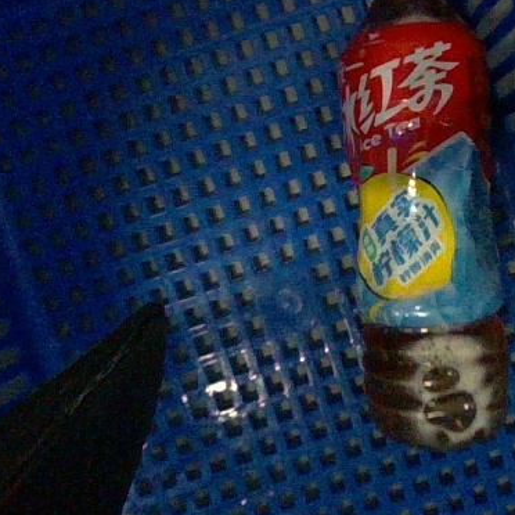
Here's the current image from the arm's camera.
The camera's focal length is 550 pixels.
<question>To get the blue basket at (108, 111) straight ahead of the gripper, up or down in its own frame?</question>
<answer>Down</answer>
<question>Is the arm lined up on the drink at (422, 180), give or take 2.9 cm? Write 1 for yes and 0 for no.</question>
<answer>0</answer>
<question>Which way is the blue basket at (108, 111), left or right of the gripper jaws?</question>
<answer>Left</answer>
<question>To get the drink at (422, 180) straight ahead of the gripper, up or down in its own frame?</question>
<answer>Down</answer>
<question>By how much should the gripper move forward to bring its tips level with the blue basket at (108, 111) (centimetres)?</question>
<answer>About 18.7 cm</answer>
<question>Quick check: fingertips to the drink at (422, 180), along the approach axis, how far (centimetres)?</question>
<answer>About 12.3 cm</answer>
